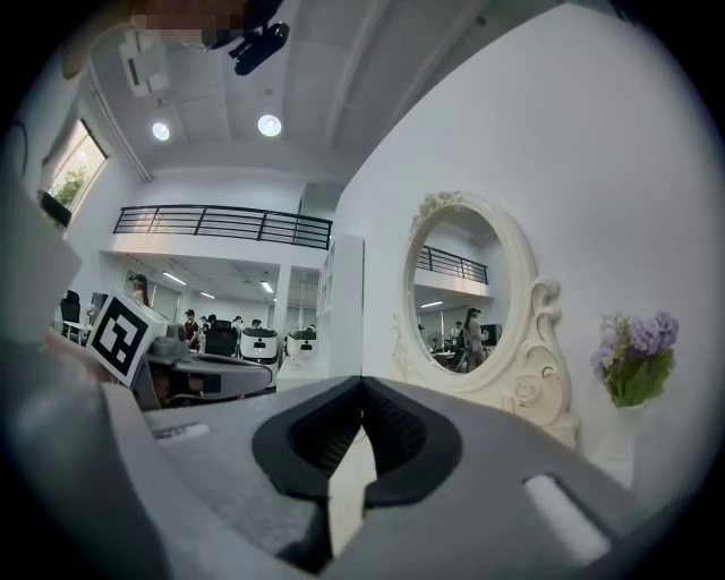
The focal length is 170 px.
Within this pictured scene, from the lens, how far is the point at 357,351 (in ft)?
4.041

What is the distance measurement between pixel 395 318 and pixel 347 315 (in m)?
0.568

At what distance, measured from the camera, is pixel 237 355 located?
2.043m

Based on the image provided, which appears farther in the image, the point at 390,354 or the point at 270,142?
the point at 270,142

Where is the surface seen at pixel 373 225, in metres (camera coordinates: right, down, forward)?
(0.078, -0.517, 1.329)

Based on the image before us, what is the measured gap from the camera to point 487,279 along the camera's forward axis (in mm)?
418

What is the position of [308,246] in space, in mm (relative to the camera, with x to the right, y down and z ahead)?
(-1197, -949, 3563)

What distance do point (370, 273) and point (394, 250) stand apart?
0.339m

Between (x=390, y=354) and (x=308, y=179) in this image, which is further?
(x=308, y=179)

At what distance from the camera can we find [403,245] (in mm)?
860

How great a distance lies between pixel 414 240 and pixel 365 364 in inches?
34.38

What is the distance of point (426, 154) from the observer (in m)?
0.714

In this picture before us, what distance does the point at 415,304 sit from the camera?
0.733 m

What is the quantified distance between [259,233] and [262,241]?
0.268 m

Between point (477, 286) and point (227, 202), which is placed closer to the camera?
point (477, 286)

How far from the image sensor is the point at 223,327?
2060 millimetres

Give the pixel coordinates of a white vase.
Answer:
(616,443)

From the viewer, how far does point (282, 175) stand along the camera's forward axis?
396.2 centimetres
